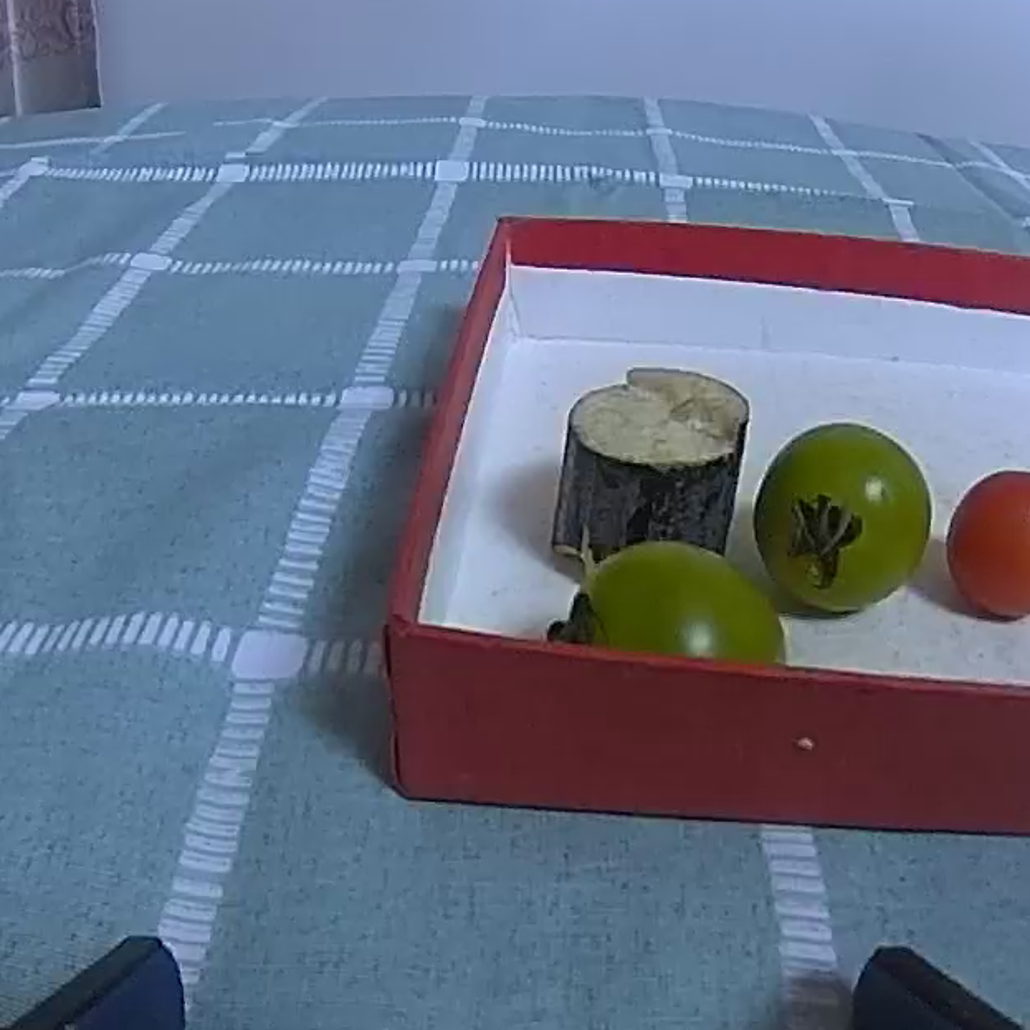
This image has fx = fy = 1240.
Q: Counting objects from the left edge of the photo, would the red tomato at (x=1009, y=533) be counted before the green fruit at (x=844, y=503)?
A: no
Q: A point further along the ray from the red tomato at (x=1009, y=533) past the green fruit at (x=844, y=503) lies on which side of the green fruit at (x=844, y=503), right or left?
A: left
